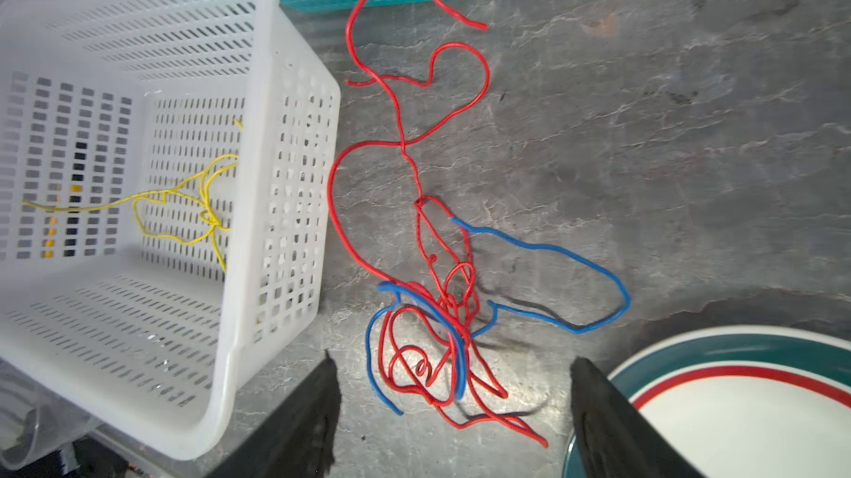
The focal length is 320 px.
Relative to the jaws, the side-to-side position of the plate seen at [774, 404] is 6.5 inches right.
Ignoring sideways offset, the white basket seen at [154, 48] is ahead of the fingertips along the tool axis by 9.6 inches.
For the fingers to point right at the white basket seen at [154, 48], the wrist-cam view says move up.
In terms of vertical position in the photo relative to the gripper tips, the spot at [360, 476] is further down.
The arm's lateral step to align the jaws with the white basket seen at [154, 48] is 10.3 inches left.
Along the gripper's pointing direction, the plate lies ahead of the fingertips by 1.4 inches.
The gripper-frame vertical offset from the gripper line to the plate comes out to 2.9 inches down.
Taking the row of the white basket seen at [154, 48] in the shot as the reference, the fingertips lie below it.
